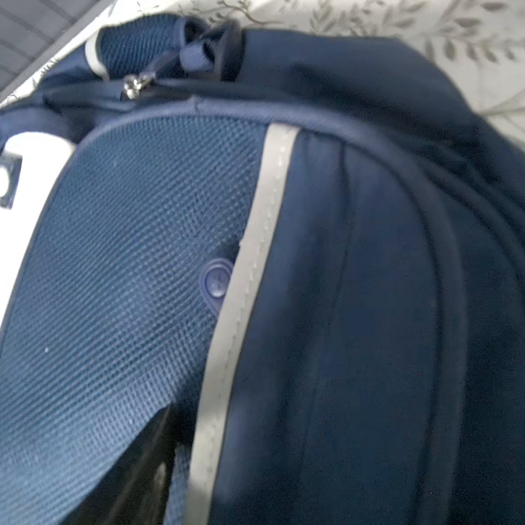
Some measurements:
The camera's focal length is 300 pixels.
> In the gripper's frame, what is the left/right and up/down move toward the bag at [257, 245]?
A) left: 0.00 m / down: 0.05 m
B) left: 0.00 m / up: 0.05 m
B
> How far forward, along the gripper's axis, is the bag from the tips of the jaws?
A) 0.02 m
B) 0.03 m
A
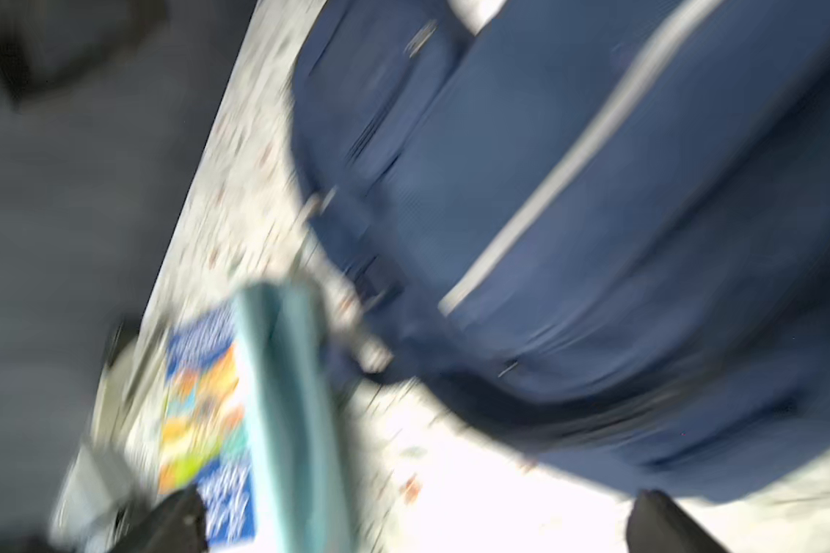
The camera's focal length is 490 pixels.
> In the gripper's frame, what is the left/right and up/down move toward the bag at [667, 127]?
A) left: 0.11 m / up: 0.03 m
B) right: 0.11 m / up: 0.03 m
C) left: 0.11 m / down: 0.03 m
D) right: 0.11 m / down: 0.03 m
B
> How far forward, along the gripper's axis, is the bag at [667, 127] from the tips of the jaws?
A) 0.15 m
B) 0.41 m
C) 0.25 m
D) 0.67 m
A
